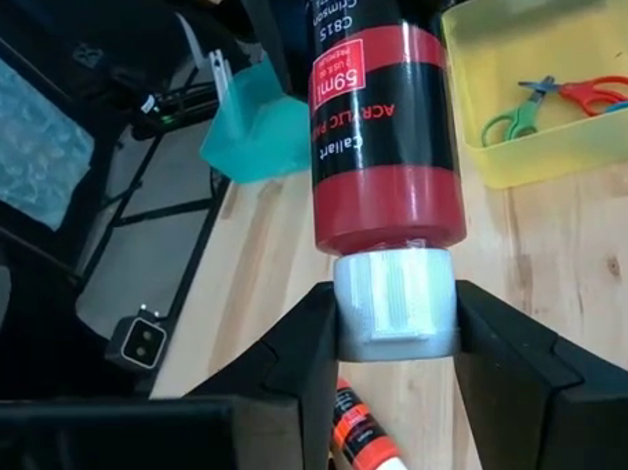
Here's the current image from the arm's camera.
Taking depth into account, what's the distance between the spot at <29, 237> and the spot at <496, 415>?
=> 2.542 m or so.
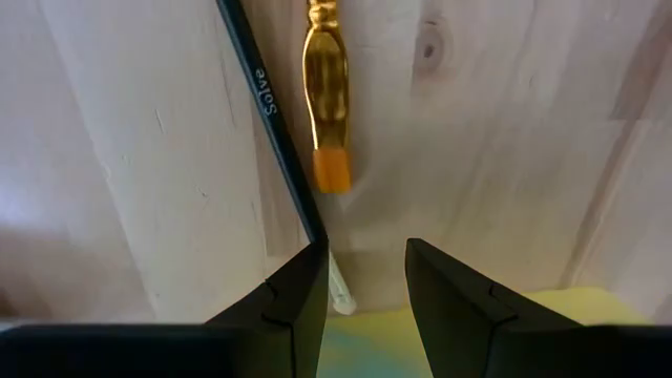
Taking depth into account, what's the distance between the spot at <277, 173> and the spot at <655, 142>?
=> 0.123 m or so.
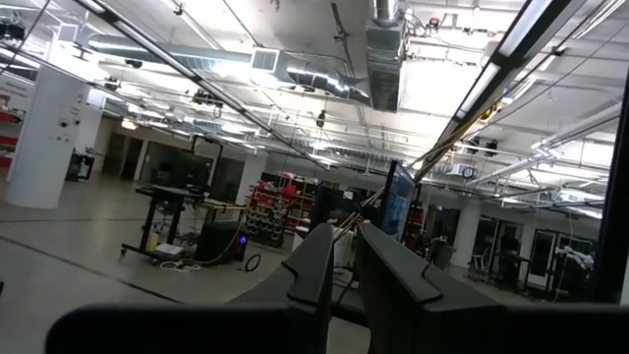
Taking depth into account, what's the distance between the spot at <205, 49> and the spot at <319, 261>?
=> 4.636 m or so.
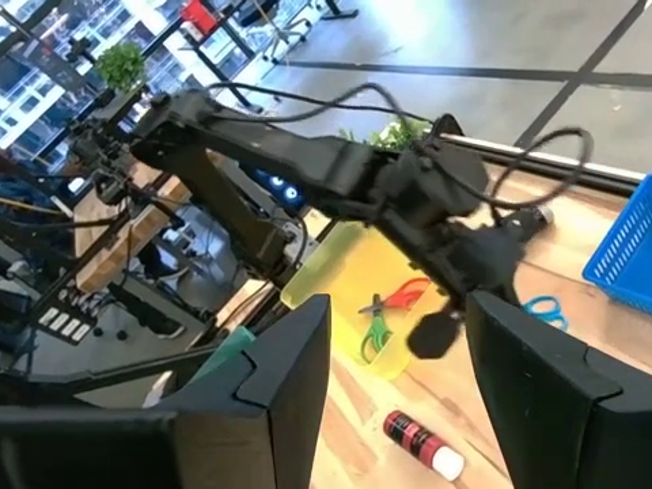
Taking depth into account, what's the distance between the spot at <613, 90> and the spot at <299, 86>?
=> 2.881 m or so.
